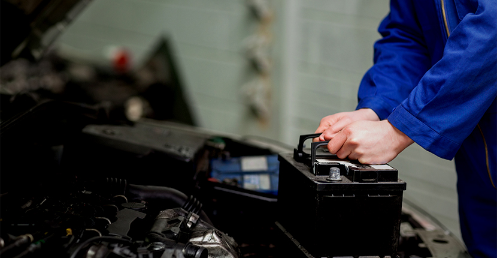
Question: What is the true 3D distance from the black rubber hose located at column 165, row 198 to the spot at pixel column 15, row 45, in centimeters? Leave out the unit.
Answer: 69.6

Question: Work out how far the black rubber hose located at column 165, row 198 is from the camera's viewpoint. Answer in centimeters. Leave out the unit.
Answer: 107.4

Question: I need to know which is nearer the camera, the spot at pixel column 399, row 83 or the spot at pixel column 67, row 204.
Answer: spot at pixel column 67, row 204

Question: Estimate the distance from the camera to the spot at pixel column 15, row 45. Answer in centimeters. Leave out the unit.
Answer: 145.3

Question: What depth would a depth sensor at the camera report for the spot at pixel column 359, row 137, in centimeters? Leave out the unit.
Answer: 97.3

